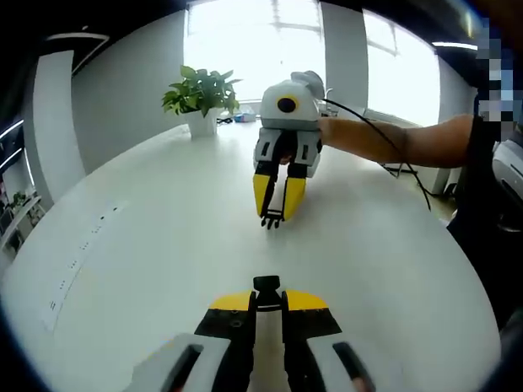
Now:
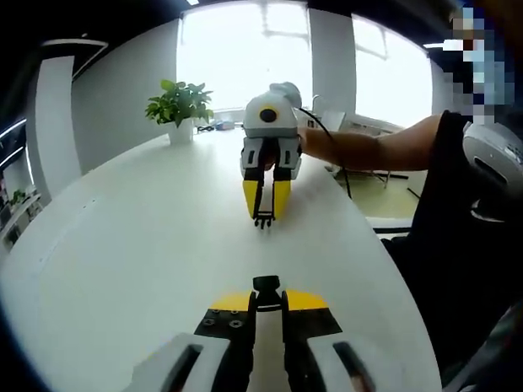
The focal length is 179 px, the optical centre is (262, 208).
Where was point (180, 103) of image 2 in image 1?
[204, 91]
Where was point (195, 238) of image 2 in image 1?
[332, 265]
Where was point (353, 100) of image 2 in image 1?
[366, 96]
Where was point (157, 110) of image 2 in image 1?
[176, 99]
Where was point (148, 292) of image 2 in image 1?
hidden
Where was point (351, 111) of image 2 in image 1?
[363, 106]
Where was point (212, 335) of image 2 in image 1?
on the gripper
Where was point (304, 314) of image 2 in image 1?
on the gripper
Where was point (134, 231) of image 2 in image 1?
[219, 263]
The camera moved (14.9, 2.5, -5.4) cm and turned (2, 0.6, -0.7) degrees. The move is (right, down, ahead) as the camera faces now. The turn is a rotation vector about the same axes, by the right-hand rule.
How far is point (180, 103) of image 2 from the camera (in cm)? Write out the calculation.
Same point in image 1: (204, 91)
Lens distortion: too large to triangulate
Estimated depth ≈ 67.8 cm
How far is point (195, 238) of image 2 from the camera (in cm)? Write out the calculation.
Same point in image 1: (332, 265)
Lens distortion: too large to triangulate
Estimated depth ≈ 21.1 cm
